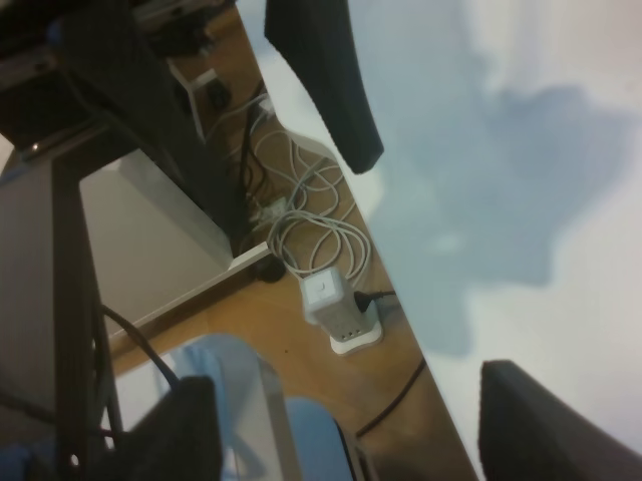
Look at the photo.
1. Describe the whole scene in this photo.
A tilted view looks past the edge of a large white surface to a brown floor, where tangled white cables lie near a boxy white device. Dark gripper parts reach in from the top and bottom, and the white surface has a soft bluish shadow on it. Grey and dark furniture-like shapes and some blue and white items fill the left side.
2. Say the depth of the spot at <335, 310>. I need it in cm. Roughly is fine. Say it as you would aloud.
One hundred thirty-four centimetres
3. What depth does the camera see point <547, 200> at? I need it in cm. Roughly is fine. Say it as you would aloud.
Thirty-one centimetres
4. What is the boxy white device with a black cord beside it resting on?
It is resting on the brown floor.
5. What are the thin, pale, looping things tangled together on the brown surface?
White cables
6. what is distance of point <460, 250> to the camera
I need it in cm. Roughly is fine. Say it as you would aloud.
Thirty-one centimetres
7. Camera-to-point <166, 308> range? I need it in cm. Roughly is fine. Say it as you would aloud.
One hundred seventy-eight centimetres
